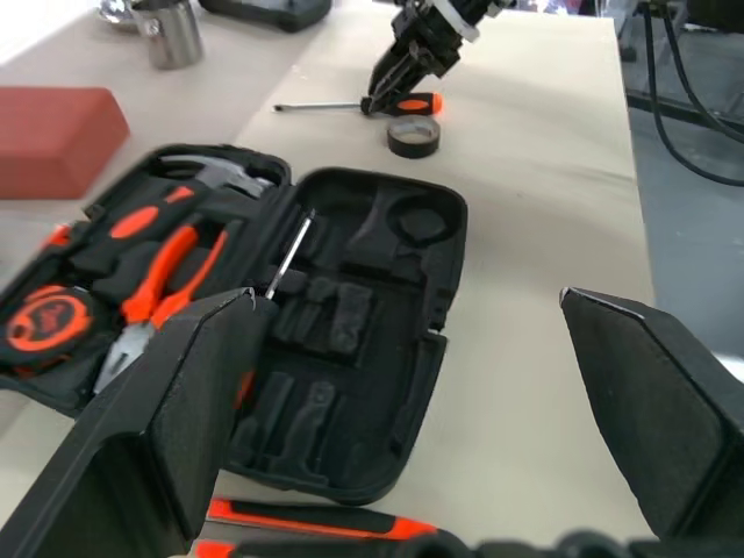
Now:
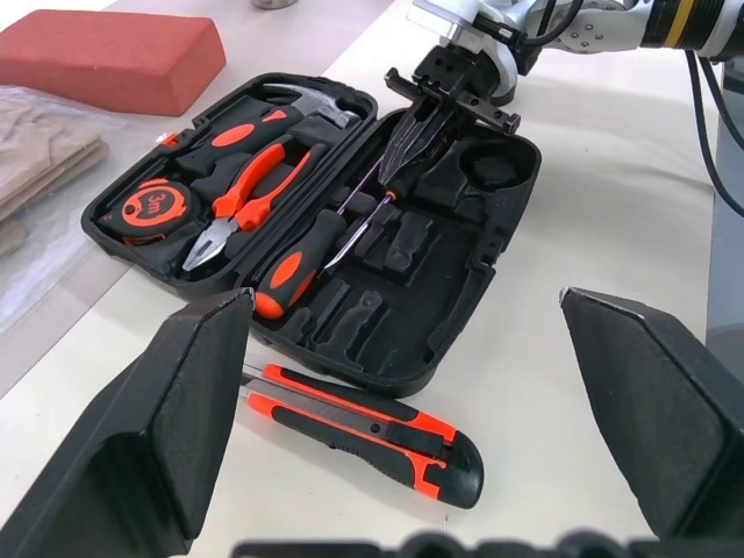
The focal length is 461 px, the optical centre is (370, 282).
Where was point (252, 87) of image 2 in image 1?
[149, 164]
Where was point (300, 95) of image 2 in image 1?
[204, 166]
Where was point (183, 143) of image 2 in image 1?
[76, 239]
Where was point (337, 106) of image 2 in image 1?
[247, 174]
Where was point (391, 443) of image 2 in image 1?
out of view
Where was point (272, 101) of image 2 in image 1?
[174, 176]
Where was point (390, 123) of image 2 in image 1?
[306, 187]
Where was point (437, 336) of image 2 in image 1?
[401, 423]
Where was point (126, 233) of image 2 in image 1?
[17, 362]
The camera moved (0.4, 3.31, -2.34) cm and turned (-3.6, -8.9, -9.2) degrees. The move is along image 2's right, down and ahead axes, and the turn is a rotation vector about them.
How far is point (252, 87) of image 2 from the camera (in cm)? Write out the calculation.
Same point in image 1: (149, 164)
Lens distortion: small
With the camera's turn undone = (149, 164) rotated by (3.6, 8.9, 9.2) degrees = (251, 113)
Parallax in y = 113 - 87 = 26 px
Pixels from centre = 113 - 282 = -169 px
Depth = (focal length × move down - pixels from centre × move ahead) / parallax = (461 × 3.31 - (-169) × (-2.34)) / 26 = (1525.91 - 395.46) / 26 = 1130.45 / 26 = 43.5 cm
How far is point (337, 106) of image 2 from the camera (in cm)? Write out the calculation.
Same point in image 1: (247, 174)
Lens distortion: small
With the camera's turn undone = (247, 174) rotated by (3.6, 8.9, 9.2) degrees = (340, 134)
Parallax in y = 134 - 106 = 28 px
Pixels from centre = 134 - 282 = -148 px
Depth = (focal length × move down - pixels from centre × move ahead) / parallax = (461 × 3.31 - (-148) × (-2.34)) / 28 = (1525.91 - 346.32) / 28 = 1179.59 / 28 = 42.1 cm
